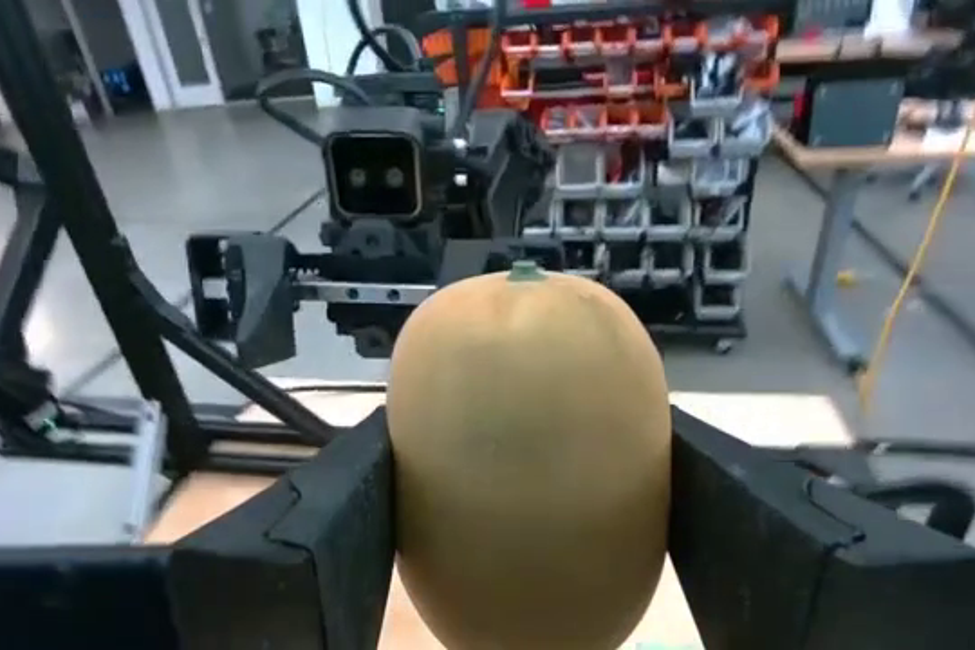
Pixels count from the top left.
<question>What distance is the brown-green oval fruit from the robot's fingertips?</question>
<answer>1.2 inches in a straight line.</answer>
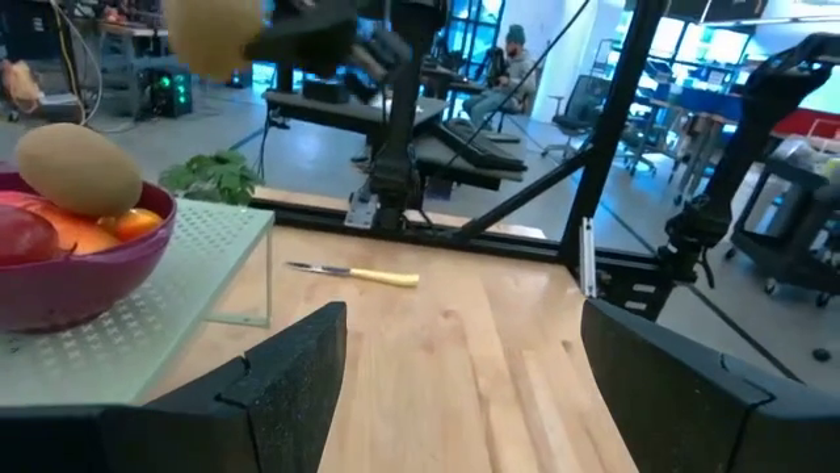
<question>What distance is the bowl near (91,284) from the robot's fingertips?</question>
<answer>8.9 inches in a straight line.</answer>
